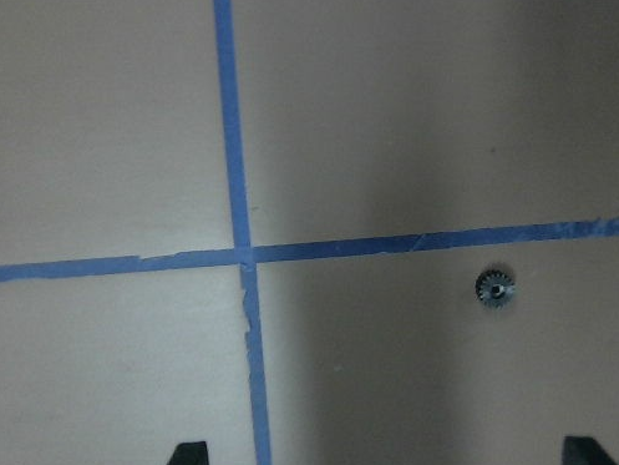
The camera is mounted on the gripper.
From the camera's point of view, is point x=288, y=398 more than 50 cm away?
=> no
How far from the camera would you say point x=21, y=23 is?
=> 33.7 cm
Please give distance of point x=313, y=454 from point x=288, y=398.
=> 4.1 cm
Guess how far point x=313, y=454 is from the lens.
=> 36.7 cm
How far is point x=343, y=163 from me, looking through this camera?
=> 34.0 cm
what is distance of point x=455, y=130 to the camera
=> 33.4 cm
Give me the depth of point x=14, y=374.
=> 36.8 cm
Given 50 cm, is point x=18, y=183 nearer the camera than that?
=> yes
